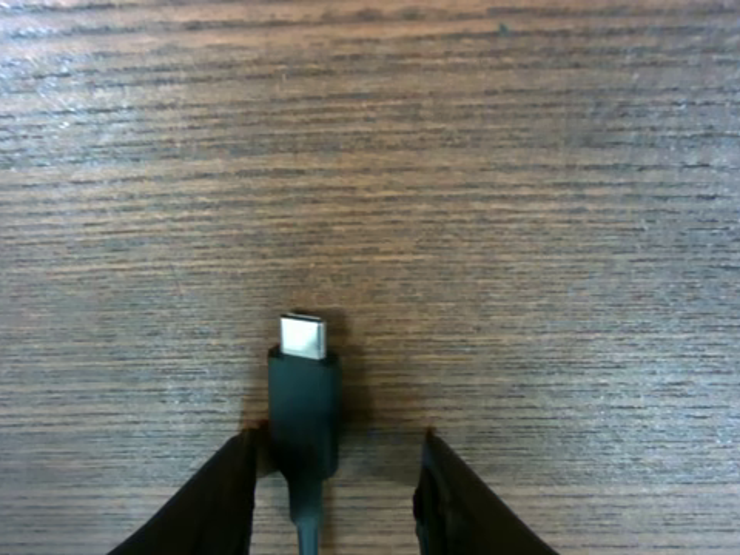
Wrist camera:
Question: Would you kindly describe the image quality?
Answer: Slightly blurry, with adequate lighting.

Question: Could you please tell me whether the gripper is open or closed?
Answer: The gripper is open, with a clear gap between its two fingers.

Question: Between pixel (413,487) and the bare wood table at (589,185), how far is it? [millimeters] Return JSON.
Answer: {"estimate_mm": 63}

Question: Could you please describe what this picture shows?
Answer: A black cable with a silver metal connector tip lies on a brown wood-grain surface, with two dark gripper fingers visible at the bottom edge.

